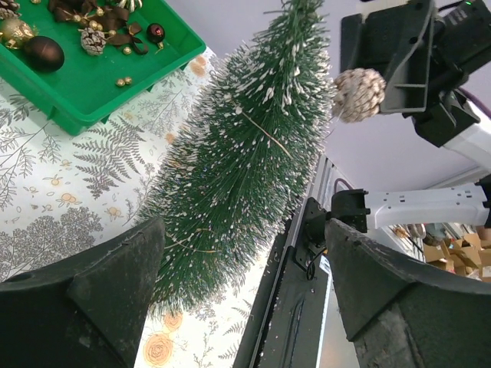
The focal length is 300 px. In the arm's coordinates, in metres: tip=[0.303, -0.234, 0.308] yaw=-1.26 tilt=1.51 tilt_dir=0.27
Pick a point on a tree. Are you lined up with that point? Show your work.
Tree: pixel (235, 174)
Spot straight below the gripper: (85, 323)
Error right in the image ≈ -0.009 m (as if seen from straight overhead; perspective puts the point's pixel right of the landing spot)
Error up in the image ≈ 0.023 m
Image right, in the arm's axes = (cos(yaw), sin(yaw)) = (cos(-1.26), sin(-1.26)) = (0.306, -0.952)
Image up, in the arm's axes = (-sin(yaw), cos(yaw)) = (0.952, 0.306)
Move = error right × image right + error up × image up = -0.009 × (0.306, -0.952) + 0.023 × (0.952, 0.306) = (0.019, 0.016) m
Target = tip + move = (0.303, -0.234) + (0.019, 0.016) = (0.322, -0.218) m
Distance to move = √(0.019² + 0.016²) = 0.025 m
Lined up (within 0.02 m)? 0.025 ≥ 0.02, so no
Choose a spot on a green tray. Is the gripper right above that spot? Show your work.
Green tray: pixel (77, 96)
Spot straight below the gripper: (85, 323)
Error right in the image ≈ -0.111 m
Error up in the image ≈ 0.308 m
Image right, in the arm's axes = (cos(yaw), sin(yaw)) = (cos(-1.26), sin(-1.26)) = (0.306, -0.952)
Image up, in the arm's axes = (-sin(yaw), cos(yaw)) = (0.952, 0.306)
Move = error right × image right + error up × image up = -0.111 × (0.306, -0.952) + 0.308 × (0.952, 0.306) = (0.259, 0.200) m
Target = tip + move = (0.303, -0.234) + (0.259, 0.200) = (0.562, -0.034) m
Distance to move = √(0.259² + 0.200²) = 0.327 m
Lined up (within 0.02 m)? 0.327 ≥ 0.02, so no
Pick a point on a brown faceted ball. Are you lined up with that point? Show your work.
Brown faceted ball: pixel (44, 55)
Spot straight below the gripper: (85, 323)
Error right in the image ≈ -0.166 m
Error up in the image ≈ 0.317 m
Image right, in the arm's axes = (cos(yaw), sin(yaw)) = (cos(-1.26), sin(-1.26)) = (0.306, -0.952)
Image up, in the arm's axes = (-sin(yaw), cos(yaw)) = (0.952, 0.306)
Move = error right × image right + error up × image up = -0.166 × (0.306, -0.952) + 0.317 × (0.952, 0.306) = (0.251, 0.255) m
Target = tip + move = (0.303, -0.234) + (0.251, 0.255) = (0.554, 0.021) m
Distance to move = √(0.251² + 0.255²) = 0.358 m
Lined up (within 0.02 m)? 0.358 ≥ 0.02, so no
